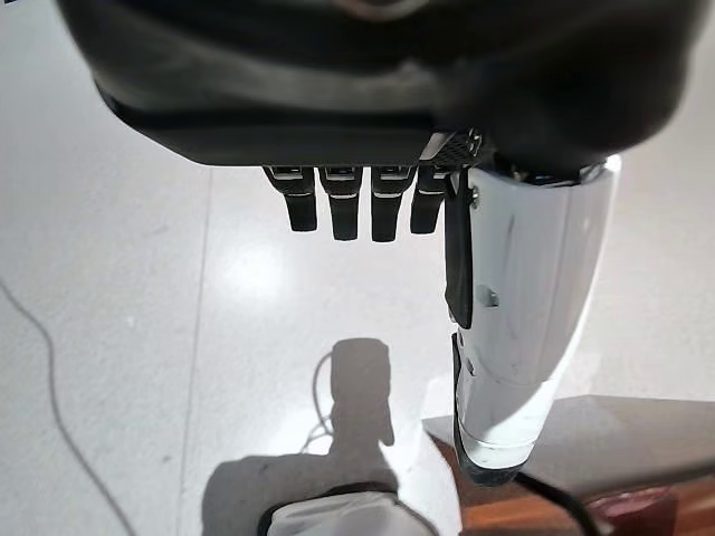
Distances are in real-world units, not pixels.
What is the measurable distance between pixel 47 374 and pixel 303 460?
0.414 m

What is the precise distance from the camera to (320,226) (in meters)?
0.684

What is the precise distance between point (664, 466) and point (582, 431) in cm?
12.1

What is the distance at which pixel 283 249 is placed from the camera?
66.1 centimetres

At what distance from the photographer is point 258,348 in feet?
1.903

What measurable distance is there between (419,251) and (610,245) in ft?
1.176

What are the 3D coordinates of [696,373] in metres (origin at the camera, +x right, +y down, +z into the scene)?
(0.536, 0.179, 0.581)

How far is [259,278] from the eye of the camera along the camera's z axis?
0.635 meters

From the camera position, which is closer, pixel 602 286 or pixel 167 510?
pixel 167 510

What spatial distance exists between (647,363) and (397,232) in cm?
46.6

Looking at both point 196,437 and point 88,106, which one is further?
point 88,106

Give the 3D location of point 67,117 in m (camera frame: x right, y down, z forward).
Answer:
(-0.643, -0.315, 0.783)

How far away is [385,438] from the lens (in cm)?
52.4

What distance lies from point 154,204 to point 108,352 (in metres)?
0.280

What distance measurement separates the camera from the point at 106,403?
0.537 metres

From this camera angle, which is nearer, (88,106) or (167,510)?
(167,510)

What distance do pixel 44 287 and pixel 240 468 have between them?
0.458 meters

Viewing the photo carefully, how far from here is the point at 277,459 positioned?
0.510m

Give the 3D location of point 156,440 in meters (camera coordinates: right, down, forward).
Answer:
(-0.296, 0.253, 0.517)

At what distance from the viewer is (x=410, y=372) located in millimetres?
566

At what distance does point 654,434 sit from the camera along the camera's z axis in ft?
1.788
